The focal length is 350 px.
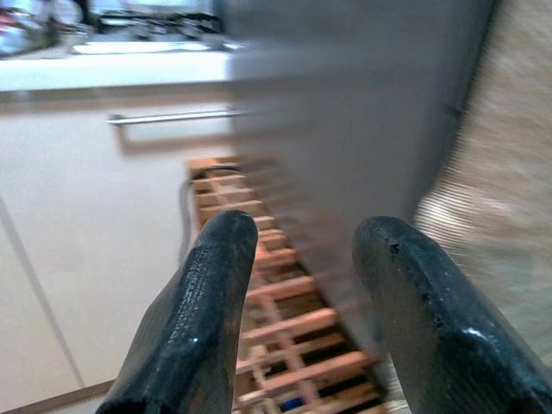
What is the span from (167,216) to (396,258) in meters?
0.58

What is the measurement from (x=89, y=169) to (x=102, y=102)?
4.24 inches

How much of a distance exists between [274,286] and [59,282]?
474 mm

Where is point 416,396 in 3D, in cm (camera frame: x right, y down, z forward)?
(2.8, 3.9, 7.0)

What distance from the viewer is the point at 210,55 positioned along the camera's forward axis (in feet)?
1.68

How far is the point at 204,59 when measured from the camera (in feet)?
1.68

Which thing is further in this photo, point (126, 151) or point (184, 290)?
point (126, 151)

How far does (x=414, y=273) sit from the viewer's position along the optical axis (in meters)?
0.07

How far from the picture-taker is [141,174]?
0.57m

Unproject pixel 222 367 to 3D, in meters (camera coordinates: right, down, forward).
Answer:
(-0.009, 0.029, 0.062)

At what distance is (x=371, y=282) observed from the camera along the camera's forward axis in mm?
91

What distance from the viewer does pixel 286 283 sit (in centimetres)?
36.5

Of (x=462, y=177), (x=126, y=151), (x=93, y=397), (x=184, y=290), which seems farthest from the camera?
(x=93, y=397)

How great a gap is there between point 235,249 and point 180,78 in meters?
0.49

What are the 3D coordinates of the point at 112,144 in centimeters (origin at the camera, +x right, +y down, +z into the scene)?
(-24.3, -8.5, 53.2)

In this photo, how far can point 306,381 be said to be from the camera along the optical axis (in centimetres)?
29.4

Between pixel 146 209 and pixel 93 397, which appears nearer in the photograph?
pixel 146 209

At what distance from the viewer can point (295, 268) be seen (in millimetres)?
405

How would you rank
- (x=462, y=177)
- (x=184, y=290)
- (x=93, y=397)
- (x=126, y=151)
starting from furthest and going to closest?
1. (x=93, y=397)
2. (x=126, y=151)
3. (x=462, y=177)
4. (x=184, y=290)

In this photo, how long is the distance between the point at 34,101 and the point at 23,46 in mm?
99

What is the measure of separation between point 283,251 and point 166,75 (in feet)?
1.00

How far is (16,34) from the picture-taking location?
55.8 cm

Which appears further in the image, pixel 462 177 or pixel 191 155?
pixel 191 155
